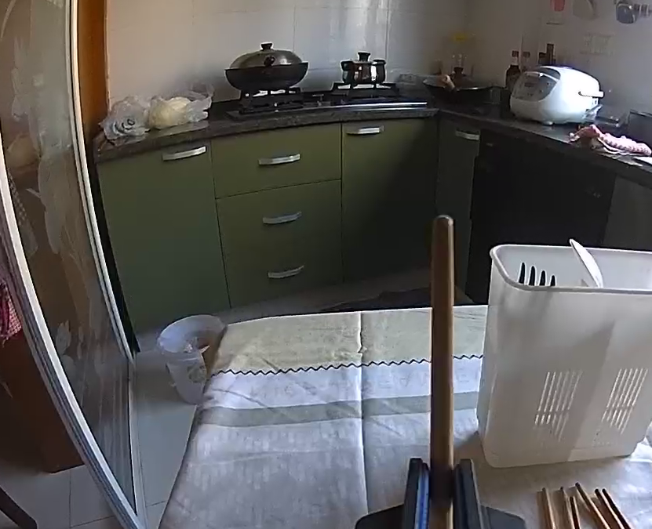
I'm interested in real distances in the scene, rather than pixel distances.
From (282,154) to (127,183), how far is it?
0.54 meters

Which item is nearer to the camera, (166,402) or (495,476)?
(495,476)

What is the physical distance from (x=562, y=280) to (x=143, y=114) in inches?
66.44

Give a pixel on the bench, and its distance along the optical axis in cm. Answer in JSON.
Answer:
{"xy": [301, 424], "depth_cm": 38.1}

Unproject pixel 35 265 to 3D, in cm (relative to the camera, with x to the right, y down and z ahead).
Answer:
(-56.2, -2.7, 80.9)

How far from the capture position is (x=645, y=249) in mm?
969

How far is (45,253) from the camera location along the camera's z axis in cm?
88.9

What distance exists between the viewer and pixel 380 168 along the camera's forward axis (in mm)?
1795

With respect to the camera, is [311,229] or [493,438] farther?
[311,229]

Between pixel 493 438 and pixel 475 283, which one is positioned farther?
pixel 475 283

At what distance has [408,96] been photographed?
6.356ft

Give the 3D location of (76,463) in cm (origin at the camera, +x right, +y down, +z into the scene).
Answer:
(-79.2, 54.1, 124.2)

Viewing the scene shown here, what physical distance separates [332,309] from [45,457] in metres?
1.20

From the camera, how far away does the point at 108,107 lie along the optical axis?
1.83 meters

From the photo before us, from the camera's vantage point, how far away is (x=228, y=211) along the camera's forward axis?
1.68m

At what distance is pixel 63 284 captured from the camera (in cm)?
99.2

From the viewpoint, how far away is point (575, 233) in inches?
47.11

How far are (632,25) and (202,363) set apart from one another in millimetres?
1894
